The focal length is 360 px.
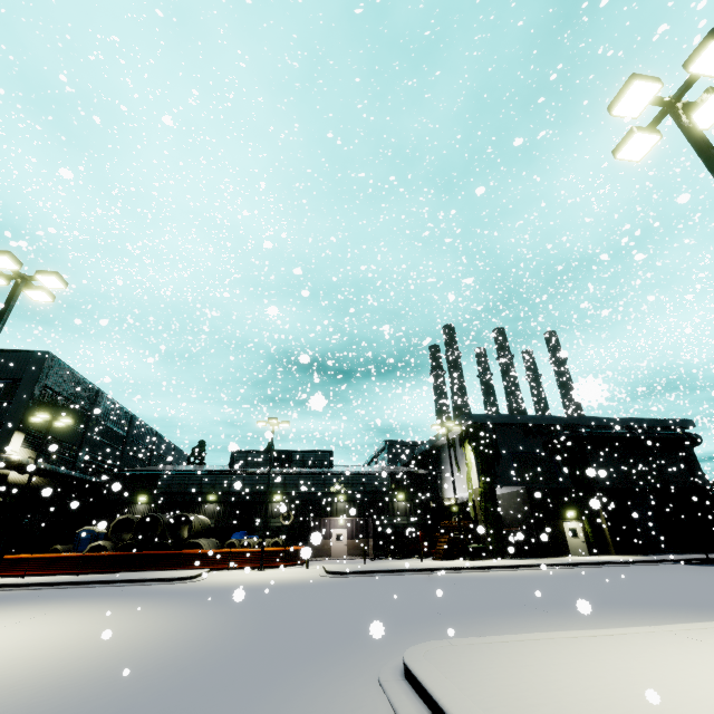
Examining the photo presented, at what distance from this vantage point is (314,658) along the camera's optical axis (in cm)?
669

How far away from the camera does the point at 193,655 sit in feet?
23.1

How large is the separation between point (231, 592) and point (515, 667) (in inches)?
533

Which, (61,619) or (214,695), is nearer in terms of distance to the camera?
(214,695)

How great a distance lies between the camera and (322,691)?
207 inches

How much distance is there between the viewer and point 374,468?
42094 mm

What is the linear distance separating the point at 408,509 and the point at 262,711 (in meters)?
32.9

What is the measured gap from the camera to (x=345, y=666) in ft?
20.5

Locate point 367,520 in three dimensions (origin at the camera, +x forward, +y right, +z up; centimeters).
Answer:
(3612, 107, -1654)

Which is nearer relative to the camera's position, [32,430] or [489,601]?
[489,601]

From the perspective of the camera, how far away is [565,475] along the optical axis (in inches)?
1166

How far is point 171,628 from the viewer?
9203 millimetres

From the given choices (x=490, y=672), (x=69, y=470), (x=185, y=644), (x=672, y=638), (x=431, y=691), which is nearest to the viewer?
(x=431, y=691)

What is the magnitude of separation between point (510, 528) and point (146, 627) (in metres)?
29.6

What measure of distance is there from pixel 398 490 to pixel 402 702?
3273 cm

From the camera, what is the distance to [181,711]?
15.5 feet

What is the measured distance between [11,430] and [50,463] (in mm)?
5255

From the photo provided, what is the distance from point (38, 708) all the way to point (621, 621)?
1174 centimetres

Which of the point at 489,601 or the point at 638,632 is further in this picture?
the point at 489,601

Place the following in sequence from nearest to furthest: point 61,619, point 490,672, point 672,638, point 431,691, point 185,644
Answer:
point 431,691, point 490,672, point 672,638, point 185,644, point 61,619

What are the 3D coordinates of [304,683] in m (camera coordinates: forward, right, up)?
(5.54, -0.82, -5.06)

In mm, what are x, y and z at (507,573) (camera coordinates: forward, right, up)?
(19484, 8190, -11843)

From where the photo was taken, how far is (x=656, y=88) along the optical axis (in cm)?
716
